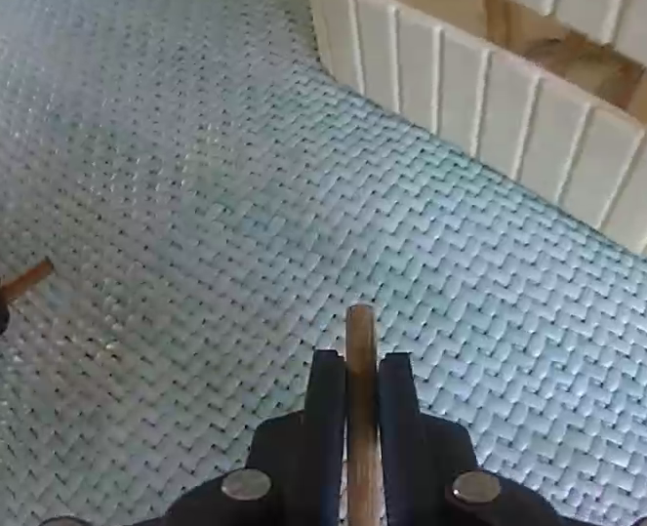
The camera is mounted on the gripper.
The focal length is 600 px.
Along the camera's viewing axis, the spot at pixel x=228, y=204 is 18.7 centimeters out.
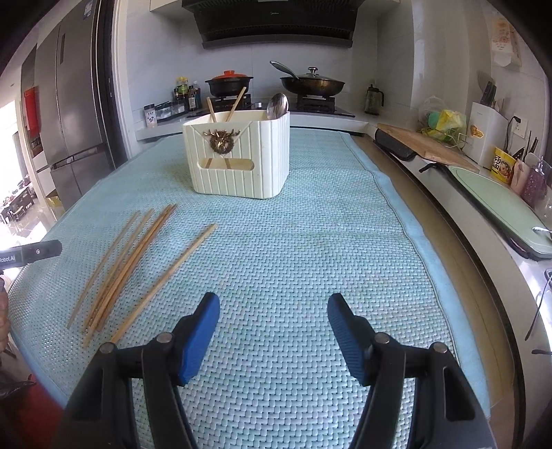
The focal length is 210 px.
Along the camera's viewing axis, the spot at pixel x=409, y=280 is 20.3 centimeters out.
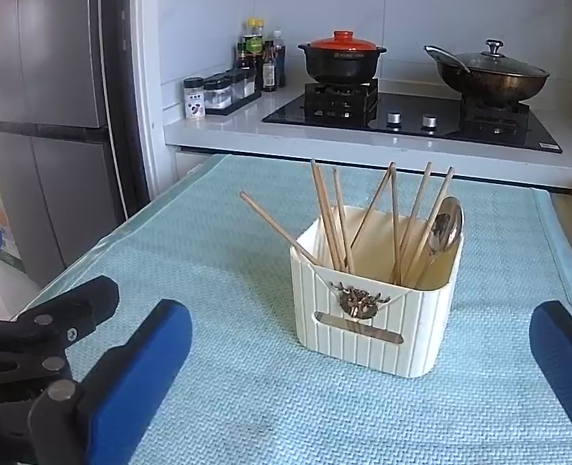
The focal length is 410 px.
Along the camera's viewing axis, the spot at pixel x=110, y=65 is 92.0 centimeters out.
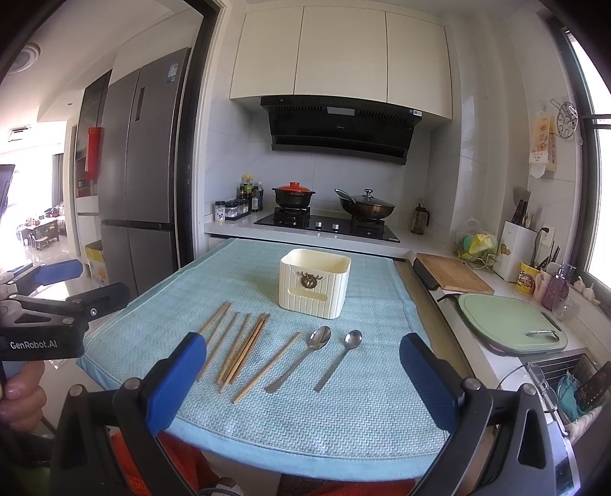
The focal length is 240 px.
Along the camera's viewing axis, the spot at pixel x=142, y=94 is 87.7 centimeters out.
